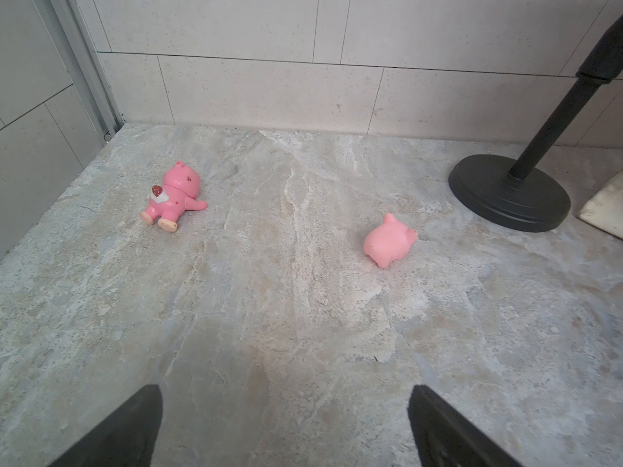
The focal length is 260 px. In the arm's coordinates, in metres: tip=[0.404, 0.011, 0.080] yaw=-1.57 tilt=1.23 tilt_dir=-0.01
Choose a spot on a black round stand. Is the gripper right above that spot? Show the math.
Black round stand: pixel (527, 205)
Where the gripper would land: (282, 435)
Gap right in the image ≈ 0.245 m
Gap up in the image ≈ 0.180 m
Image right, in the arm's axes = (cos(yaw), sin(yaw)) = (cos(-1.57), sin(-1.57)) = (0.001, -1.000)
Image up, in the arm's axes = (-sin(yaw), cos(yaw)) = (1.000, 0.001)
Move = gap right × image right + gap up × image up = 0.245 × (0.001, -1.000) + 0.180 × (1.000, 0.001) = (0.180, -0.245) m
New position = tip + move = (0.404, 0.011) + (0.180, -0.245) = (0.584, -0.234) m
Distance to move = √(0.180² + (-0.245)²) = 0.304 m
Lined up (within 0.02 m)? 0.304 ≥ 0.02, so no
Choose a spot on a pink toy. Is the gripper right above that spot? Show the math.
Pink toy: pixel (173, 197)
Where the gripper would land: (282, 435)
Gap right in the image ≈ -0.102 m
Gap up in the image ≈ 0.166 m
Image right, in the arm's axes = (cos(yaw), sin(yaw)) = (cos(-1.57), sin(-1.57)) = (0.001, -1.000)
Image up, in the arm's axes = (-sin(yaw), cos(yaw)) = (1.000, 0.001)
Move = gap right × image right + gap up × image up = -0.102 × (0.001, -1.000) + 0.166 × (1.000, 0.001) = (0.166, 0.102) m
New position = tip + move = (0.404, 0.011) + (0.166, 0.102) = (0.570, 0.113) m
Distance to move = √(0.166² + 0.102²) = 0.195 m
Lined up (within 0.02 m)? 0.195 ≥ 0.02, so no
